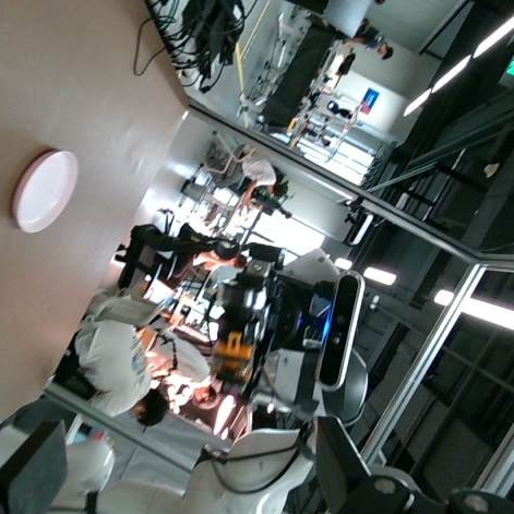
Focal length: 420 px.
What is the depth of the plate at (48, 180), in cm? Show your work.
Actual span ≈ 18.8 cm
Edge pixels: (24, 231), (64, 151)
Span in pixels = sqrt((64 - 24)^2 + (231 - 151)^2) = 89 px
Depth = focal length * actual span / span in pixels = 420 * 18.8 / 89 = 88.7 cm
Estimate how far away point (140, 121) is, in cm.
120.5
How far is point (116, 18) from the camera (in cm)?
83.0
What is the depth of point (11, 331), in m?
1.092
